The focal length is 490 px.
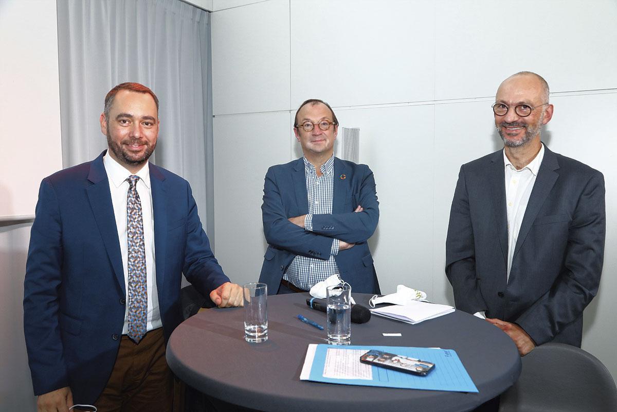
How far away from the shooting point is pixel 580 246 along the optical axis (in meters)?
2.28

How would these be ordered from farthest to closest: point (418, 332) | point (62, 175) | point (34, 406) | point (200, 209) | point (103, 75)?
point (200, 209)
point (103, 75)
point (34, 406)
point (62, 175)
point (418, 332)

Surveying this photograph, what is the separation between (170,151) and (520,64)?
2874mm

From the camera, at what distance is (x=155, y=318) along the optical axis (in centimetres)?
214

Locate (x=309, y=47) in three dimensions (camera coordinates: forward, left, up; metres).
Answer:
(4.19, -0.01, 1.35)

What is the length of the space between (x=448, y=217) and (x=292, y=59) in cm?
190

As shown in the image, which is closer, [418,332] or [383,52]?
[418,332]

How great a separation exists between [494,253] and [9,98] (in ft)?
9.16

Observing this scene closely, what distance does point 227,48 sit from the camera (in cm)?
463

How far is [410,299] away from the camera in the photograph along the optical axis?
2107 millimetres

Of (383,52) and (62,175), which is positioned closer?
(62,175)

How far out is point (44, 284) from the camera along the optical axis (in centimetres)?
188

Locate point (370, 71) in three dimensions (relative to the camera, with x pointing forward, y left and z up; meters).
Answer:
(3.94, -0.50, 1.07)

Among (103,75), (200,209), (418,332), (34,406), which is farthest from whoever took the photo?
(200,209)

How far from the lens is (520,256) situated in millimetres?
2367

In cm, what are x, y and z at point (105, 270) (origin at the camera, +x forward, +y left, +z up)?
(199, 82, -26)

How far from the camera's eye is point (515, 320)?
2.36 metres

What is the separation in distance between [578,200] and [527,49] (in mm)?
1488

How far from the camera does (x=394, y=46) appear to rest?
382 centimetres

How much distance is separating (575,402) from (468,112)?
2239mm

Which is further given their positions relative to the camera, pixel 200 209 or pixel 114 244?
pixel 200 209

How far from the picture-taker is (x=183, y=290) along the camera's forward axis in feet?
8.70

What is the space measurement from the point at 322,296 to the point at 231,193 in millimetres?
2786
